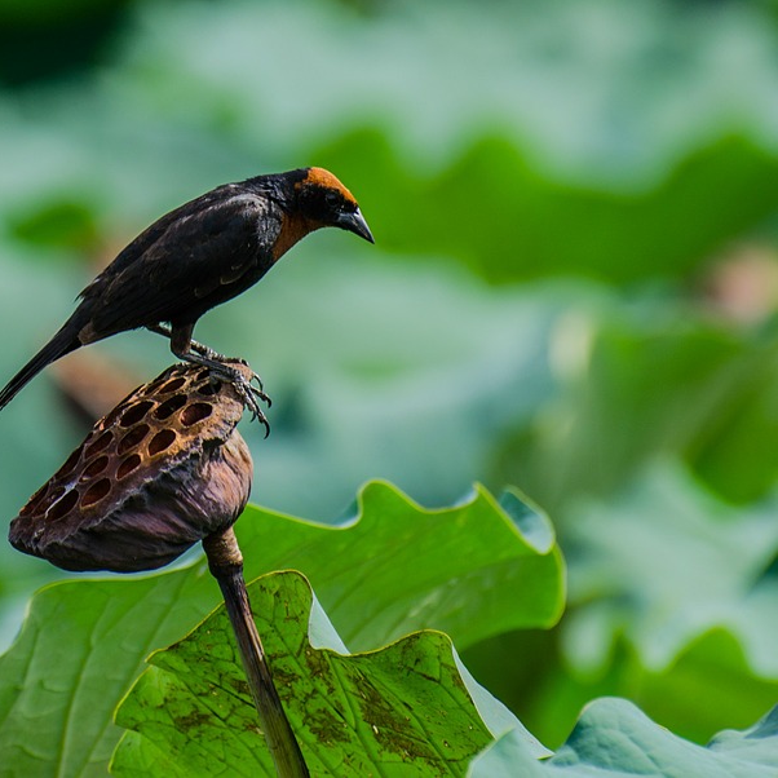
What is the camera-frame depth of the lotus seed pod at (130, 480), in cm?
873.8
